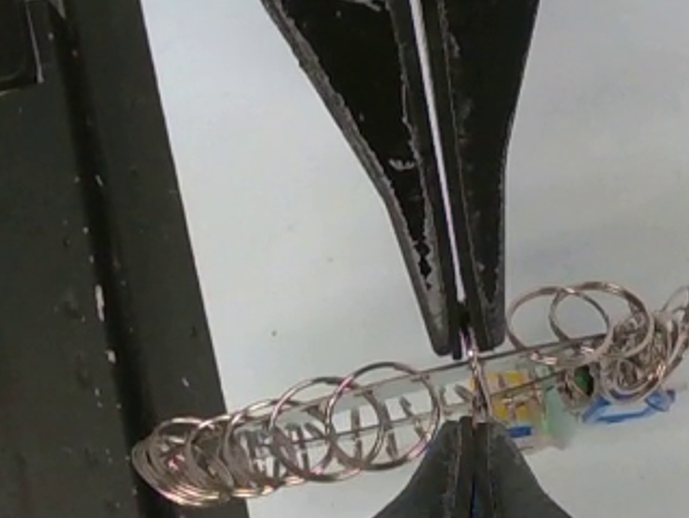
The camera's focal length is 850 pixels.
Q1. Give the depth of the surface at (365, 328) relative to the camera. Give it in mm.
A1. From the lens, the surface at (365, 328) is about 372 millimeters away.

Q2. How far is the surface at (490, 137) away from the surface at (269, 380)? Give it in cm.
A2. Between the surface at (490, 137) and the surface at (269, 380), the distance is 24.7 centimeters.

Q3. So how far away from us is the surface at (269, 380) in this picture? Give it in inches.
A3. The distance from the camera to the surface at (269, 380) is 14.6 inches.

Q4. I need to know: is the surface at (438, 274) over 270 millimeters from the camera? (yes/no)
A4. no

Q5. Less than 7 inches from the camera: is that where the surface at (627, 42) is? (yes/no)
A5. no

